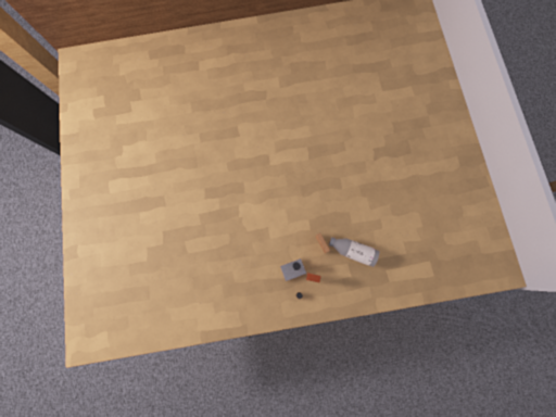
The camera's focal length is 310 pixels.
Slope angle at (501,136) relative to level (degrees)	90
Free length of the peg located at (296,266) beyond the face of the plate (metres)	0.05
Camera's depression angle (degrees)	78
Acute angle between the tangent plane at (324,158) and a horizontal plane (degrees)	0
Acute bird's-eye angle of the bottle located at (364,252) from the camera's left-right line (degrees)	22
